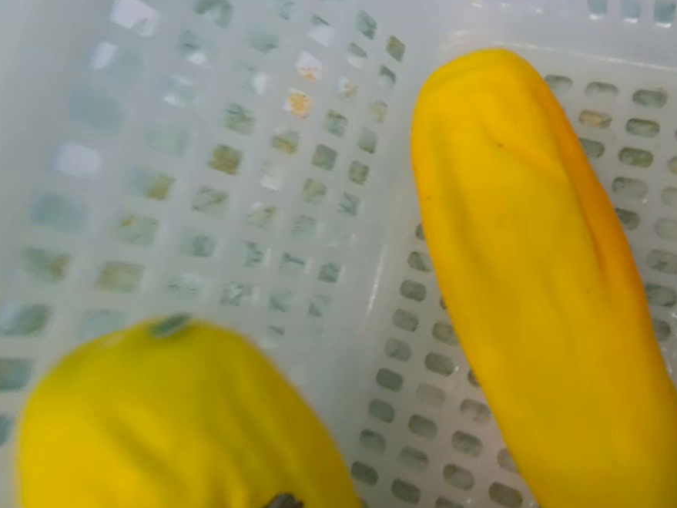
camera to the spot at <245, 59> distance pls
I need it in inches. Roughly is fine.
6 in
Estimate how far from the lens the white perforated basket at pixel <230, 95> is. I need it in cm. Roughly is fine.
15 cm
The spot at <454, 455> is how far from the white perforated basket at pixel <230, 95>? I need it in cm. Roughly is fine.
12 cm
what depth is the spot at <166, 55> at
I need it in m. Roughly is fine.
0.14 m
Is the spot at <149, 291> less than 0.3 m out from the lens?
yes
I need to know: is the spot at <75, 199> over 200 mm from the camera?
no
